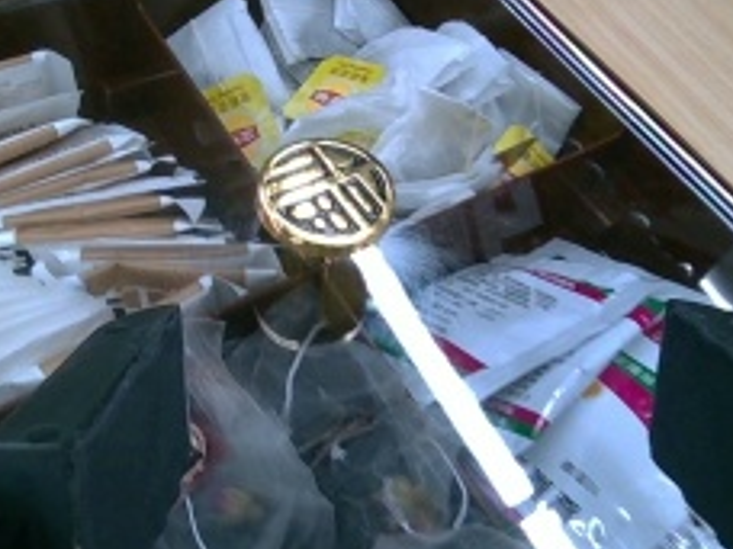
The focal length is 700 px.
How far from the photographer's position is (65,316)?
17.0cm

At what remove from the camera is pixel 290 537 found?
14.7 cm

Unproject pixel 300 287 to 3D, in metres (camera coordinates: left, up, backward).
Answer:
(0.018, -0.004, -0.190)

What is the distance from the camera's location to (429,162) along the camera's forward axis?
229mm

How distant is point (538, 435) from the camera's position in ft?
0.62

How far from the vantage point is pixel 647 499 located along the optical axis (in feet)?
0.57

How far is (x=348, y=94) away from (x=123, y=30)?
0.09 meters

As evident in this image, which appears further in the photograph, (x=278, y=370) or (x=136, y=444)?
(x=278, y=370)

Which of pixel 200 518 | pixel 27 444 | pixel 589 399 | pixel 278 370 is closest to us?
pixel 27 444

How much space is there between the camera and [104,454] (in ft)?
0.23

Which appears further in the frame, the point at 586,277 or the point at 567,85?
the point at 567,85

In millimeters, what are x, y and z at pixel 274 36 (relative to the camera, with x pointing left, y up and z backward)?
(34, 87, -258)

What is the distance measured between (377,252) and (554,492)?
0.08 metres

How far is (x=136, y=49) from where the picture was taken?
0.823ft

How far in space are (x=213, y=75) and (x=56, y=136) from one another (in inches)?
2.24

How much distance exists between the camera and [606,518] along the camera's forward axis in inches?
6.79

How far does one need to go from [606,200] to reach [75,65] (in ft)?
0.64

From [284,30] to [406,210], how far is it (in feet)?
0.28

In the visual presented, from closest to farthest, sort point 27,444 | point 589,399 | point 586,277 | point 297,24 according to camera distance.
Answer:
point 27,444, point 589,399, point 586,277, point 297,24

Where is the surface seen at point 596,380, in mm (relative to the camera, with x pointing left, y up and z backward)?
(-65, -30, -196)

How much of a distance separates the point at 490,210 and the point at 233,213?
0.08 m

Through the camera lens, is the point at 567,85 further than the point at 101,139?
Yes

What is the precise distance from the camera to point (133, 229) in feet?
0.65
